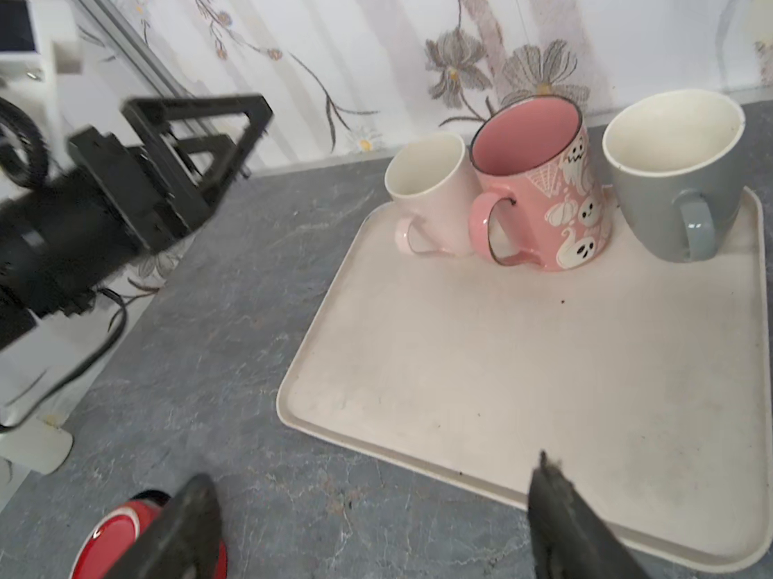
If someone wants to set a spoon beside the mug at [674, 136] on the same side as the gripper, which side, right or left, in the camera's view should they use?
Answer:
Left.
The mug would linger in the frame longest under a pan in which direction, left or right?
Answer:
Right.
